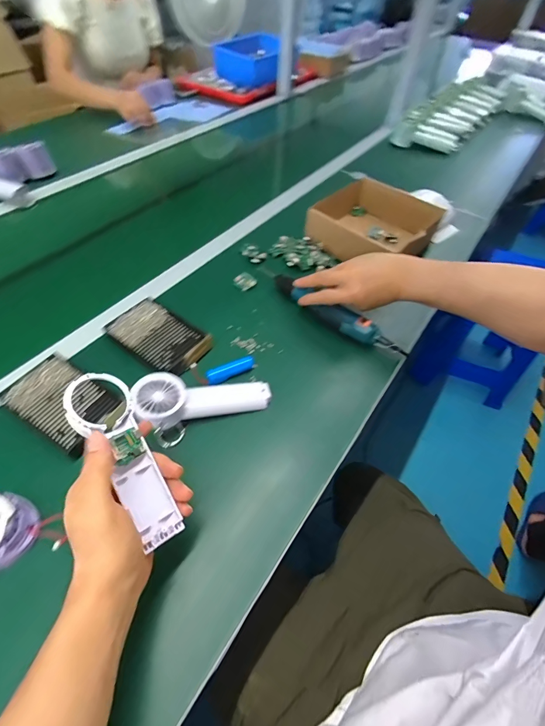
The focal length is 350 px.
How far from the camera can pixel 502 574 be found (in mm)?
1014

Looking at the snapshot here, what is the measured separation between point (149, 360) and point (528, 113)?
1740 millimetres

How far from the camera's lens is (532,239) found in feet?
6.945

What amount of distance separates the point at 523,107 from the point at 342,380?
5.183 feet

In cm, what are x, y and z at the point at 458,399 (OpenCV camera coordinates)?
(79.0, 15.5, 147.3)

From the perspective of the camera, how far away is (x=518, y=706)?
0.236 meters

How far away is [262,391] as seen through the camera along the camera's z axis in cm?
46.6

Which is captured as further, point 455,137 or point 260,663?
point 455,137

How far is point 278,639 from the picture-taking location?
44.3 cm

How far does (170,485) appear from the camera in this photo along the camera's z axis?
0.329 metres

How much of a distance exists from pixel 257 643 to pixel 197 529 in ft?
0.717

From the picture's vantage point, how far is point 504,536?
3.589ft

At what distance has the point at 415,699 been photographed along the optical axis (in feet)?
1.047

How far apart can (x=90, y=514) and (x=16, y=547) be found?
158 mm

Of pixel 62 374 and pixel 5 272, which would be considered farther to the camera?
pixel 5 272

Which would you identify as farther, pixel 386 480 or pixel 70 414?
pixel 386 480

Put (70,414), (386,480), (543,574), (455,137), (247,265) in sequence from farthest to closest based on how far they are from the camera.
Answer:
(455,137) > (543,574) > (386,480) > (247,265) > (70,414)

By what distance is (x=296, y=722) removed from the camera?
38.4 cm

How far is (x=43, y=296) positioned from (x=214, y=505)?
1.015m

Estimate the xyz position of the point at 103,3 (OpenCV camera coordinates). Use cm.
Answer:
(-55.8, -119.1, 114.7)

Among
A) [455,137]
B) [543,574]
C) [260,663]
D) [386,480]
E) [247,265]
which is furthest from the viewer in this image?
[455,137]

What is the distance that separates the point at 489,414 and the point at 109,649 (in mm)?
1576

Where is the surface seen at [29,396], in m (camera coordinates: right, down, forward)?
(-0.311, 0.042, 0.443)
